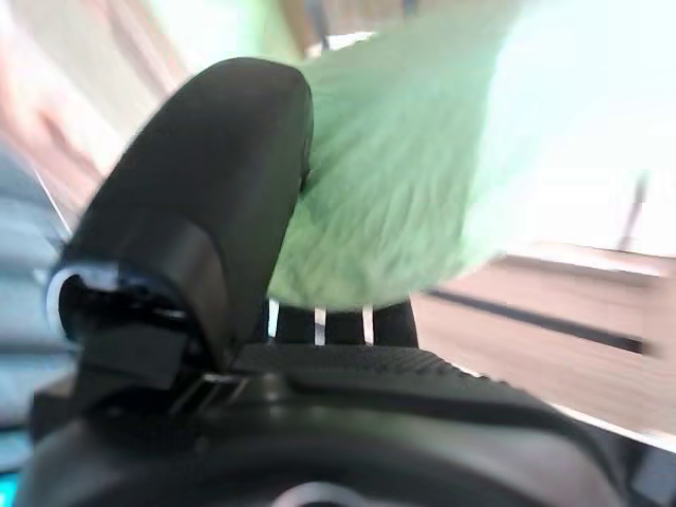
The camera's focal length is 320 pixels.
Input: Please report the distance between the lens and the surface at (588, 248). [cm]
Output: Approx. 27.6 cm.
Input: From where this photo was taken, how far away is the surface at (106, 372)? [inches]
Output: Approx. 2.0 in.
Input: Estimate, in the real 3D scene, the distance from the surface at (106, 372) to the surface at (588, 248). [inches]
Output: Approx. 14.0 in.
